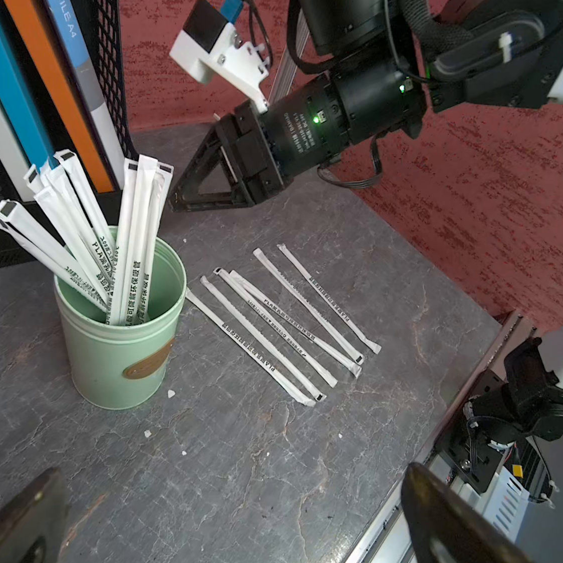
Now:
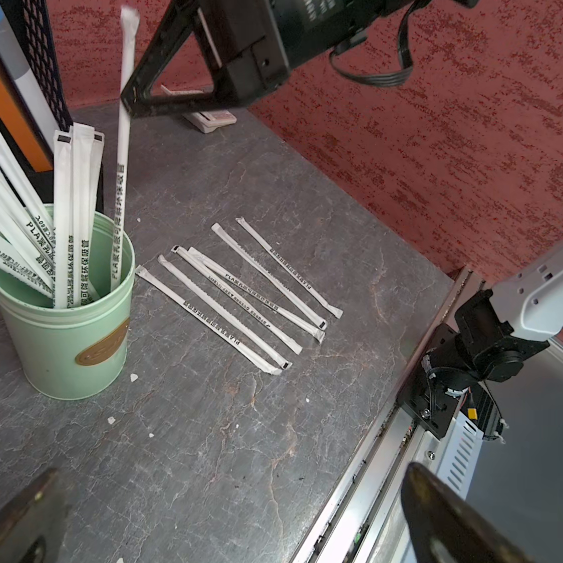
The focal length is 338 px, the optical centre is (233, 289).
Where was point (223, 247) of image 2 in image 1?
[263, 272]
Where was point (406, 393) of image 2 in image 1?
[445, 441]
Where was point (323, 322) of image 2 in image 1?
[360, 356]
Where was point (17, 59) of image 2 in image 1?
[95, 93]
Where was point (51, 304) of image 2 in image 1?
[106, 319]
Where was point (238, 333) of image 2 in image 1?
[273, 360]
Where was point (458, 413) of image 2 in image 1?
[501, 469]
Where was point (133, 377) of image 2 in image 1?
[171, 394]
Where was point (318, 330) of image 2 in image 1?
[355, 364]
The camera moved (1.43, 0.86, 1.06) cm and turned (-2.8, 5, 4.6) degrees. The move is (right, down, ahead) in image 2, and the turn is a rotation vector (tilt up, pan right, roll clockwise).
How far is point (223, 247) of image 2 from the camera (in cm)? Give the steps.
Same point in image 1: (263, 272)
Lens distortion: small
Without the rotation = (263, 272) rotated by (2.8, -5, -4.6) degrees = (231, 254)
Disparity in x = 231 - 223 = 8 px, too small to triangulate
Depth: about 54.4 cm
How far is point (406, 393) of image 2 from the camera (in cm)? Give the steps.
Same point in image 1: (445, 441)
Lens distortion: small, but non-square pixels can throw off triangulation
Depth: about 47.7 cm
